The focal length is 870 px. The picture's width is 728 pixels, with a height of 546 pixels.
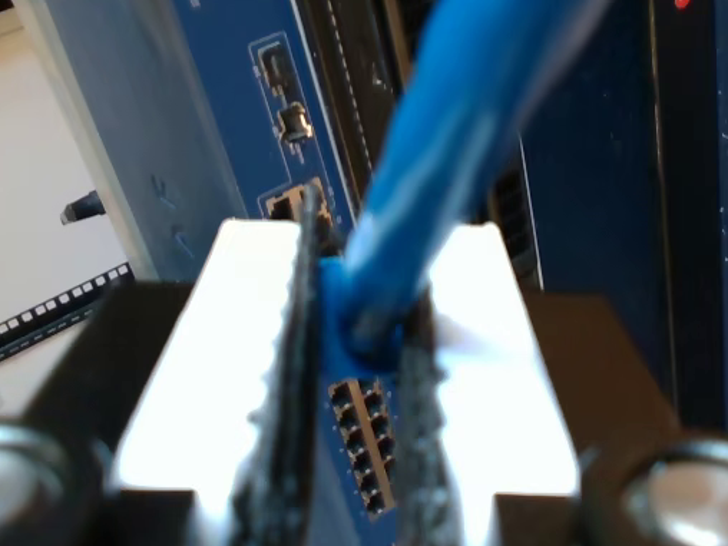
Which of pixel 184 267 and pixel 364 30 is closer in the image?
pixel 364 30

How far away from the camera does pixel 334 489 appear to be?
45.8cm

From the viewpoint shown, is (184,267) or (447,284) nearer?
(447,284)

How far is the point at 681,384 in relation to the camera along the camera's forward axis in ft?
1.893

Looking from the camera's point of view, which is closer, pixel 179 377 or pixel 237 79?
pixel 179 377

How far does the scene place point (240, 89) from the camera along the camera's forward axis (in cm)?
33.0

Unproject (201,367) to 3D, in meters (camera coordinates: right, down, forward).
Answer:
(-0.015, 0.009, 0.079)

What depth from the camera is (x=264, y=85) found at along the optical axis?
1.097 feet

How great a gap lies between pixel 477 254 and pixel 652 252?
0.471m

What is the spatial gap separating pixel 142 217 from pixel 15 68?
2.669 metres

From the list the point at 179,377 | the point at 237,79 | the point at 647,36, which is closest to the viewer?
the point at 179,377

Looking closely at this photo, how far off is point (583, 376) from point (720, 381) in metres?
0.555

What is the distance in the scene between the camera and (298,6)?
32.6 cm

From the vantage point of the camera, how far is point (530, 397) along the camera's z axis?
0.252ft

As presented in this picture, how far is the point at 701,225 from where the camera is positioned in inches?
20.54

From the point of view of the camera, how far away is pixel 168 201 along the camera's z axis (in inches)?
18.07

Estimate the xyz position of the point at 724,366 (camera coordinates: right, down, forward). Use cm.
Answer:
(23.9, 6.2, 57.9)

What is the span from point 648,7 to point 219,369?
1.405ft

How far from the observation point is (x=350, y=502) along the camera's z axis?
1.505 feet

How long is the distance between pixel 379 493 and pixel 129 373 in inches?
15.78

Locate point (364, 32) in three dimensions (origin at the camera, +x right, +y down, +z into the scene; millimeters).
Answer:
(0, -94, 340)

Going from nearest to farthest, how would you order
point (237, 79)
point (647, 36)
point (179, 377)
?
point (179, 377) < point (237, 79) < point (647, 36)
